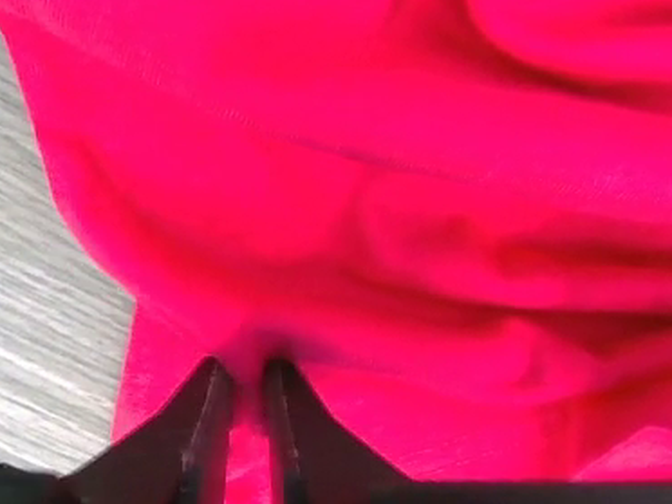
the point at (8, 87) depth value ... 128 mm
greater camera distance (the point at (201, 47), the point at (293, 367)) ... the point at (293, 367)
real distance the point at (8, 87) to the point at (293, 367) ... 76 mm
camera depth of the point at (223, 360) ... 141 mm
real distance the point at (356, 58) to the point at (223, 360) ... 64 mm
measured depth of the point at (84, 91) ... 122 mm
